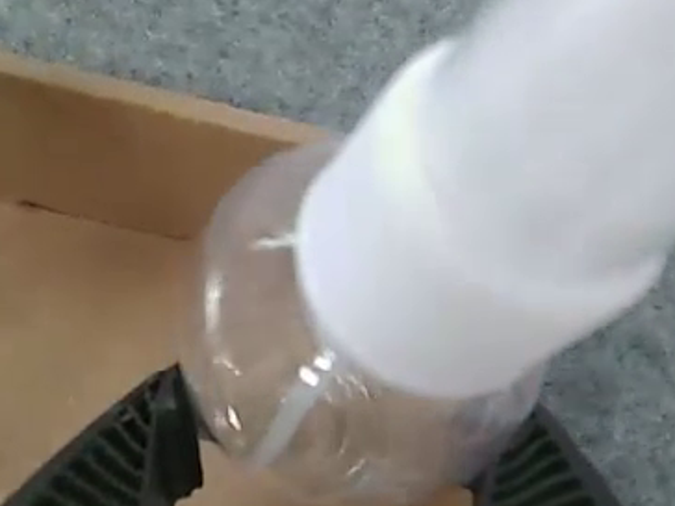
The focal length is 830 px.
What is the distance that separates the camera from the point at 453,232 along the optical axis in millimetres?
71

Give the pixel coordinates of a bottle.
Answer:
(336, 390)

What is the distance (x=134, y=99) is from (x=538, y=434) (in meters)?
0.107

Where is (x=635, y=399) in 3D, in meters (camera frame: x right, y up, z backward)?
(0.085, -0.042, -0.241)

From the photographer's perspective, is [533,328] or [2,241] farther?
[2,241]

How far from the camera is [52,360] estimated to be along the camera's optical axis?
20.1cm

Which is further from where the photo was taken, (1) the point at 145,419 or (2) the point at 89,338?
(2) the point at 89,338

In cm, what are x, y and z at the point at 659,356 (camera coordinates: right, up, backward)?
(9.5, -3.1, -24.9)

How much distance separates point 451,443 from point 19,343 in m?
0.134

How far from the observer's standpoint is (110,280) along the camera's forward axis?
211mm

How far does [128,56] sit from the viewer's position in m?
0.246

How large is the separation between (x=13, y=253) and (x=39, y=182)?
19 mm

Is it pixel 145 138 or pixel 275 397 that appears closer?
pixel 275 397

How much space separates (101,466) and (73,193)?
11.7cm

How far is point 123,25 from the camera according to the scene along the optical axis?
250mm

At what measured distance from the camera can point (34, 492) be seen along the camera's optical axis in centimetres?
9.7

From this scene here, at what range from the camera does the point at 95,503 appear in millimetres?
97

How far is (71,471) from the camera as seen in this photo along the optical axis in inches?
3.99
